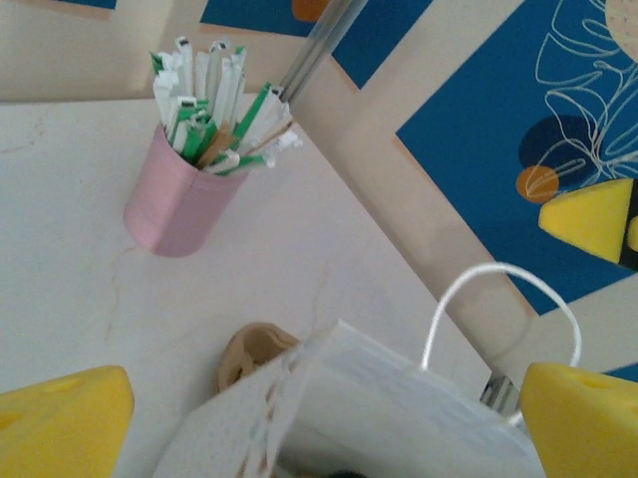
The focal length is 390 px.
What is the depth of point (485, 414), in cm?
25.2
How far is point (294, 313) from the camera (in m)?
0.541
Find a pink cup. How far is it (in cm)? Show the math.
Pixel: (177, 201)
Edge pixels: (138, 178), (216, 221)
Size in pixels = sqrt((216 - 138)^2 + (221 - 178)^2) = 89 px
Real size: about 9.4 cm
Depth = focal length * real size / size in pixels = 390 * 9.4 / 89 = 41.2 cm
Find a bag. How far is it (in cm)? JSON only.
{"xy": [337, 403], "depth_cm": 28.9}
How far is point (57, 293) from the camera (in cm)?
38.7
